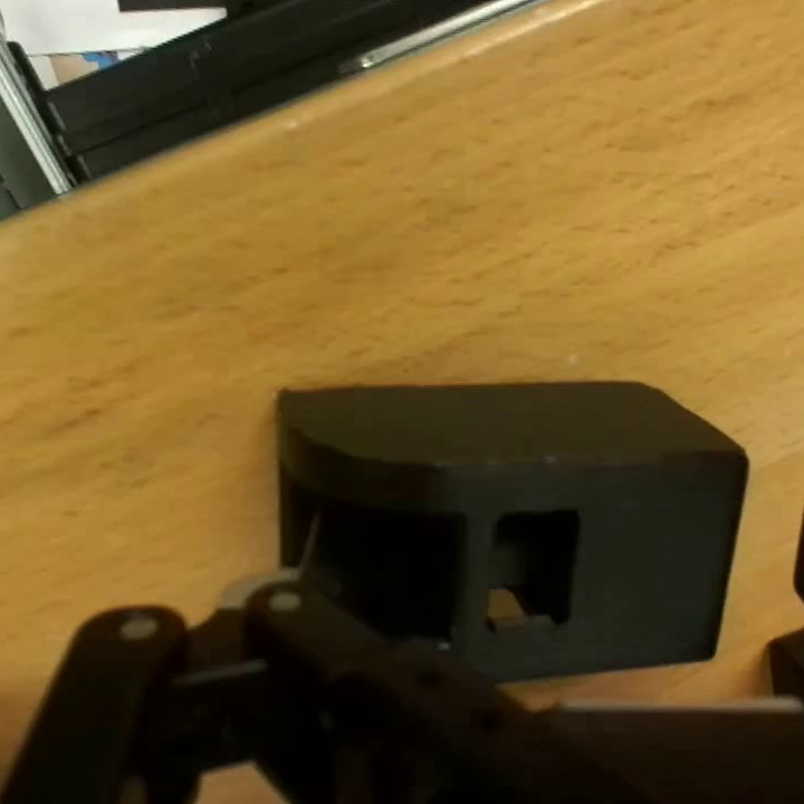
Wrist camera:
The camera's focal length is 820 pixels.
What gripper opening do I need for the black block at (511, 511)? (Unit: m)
0.058 m.
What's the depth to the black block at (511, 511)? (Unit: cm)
14.2 cm.
